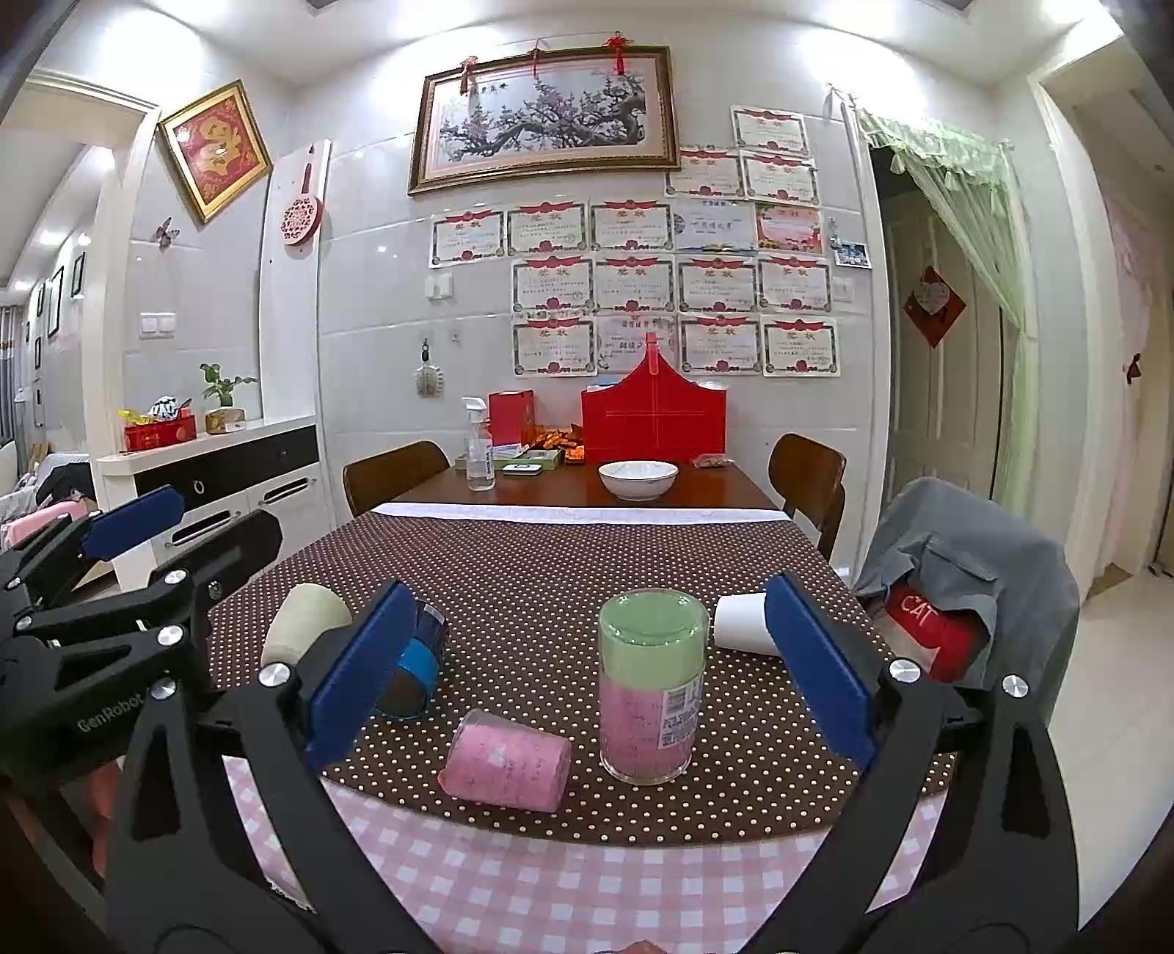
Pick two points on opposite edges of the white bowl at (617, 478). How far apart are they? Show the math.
Physical size ≈ 14.6 cm
Opposite edges: (602, 481), (673, 481)
Size in pixels = 673 − 602 = 71 px
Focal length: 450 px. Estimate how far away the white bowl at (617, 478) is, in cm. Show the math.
Depth = focal length × physical size ÷ size in pixels = 450 × 14.6 ÷ 71 = 92.5 cm
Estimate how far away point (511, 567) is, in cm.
62.5
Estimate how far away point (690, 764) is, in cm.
26.8
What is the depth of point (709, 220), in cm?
131.9
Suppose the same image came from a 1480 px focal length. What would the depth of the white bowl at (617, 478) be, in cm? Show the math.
Depth = focal length × physical size ÷ size in pixels = 1480 × 14.6 ÷ 71 = 304.3 cm
